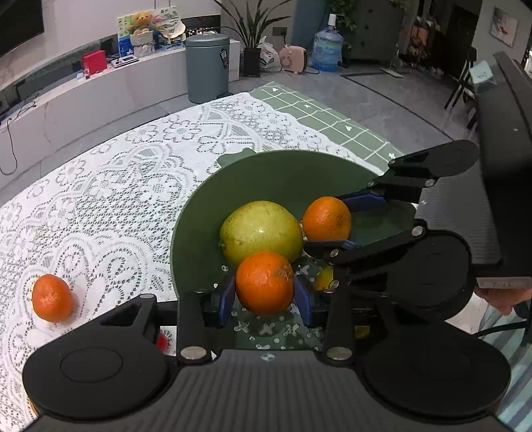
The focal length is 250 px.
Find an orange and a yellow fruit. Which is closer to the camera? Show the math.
Orange: at (265, 276), depth: about 14.2 cm
Yellow fruit: at (259, 225), depth: about 18.9 cm
Compare the depths: 14.2 < 18.9
Closer: orange
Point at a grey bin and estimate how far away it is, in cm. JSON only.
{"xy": [207, 51], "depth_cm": 105.0}
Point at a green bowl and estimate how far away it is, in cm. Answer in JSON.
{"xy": [291, 179], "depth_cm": 23.0}
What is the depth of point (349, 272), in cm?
15.0
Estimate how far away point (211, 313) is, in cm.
9.9
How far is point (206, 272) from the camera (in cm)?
17.9
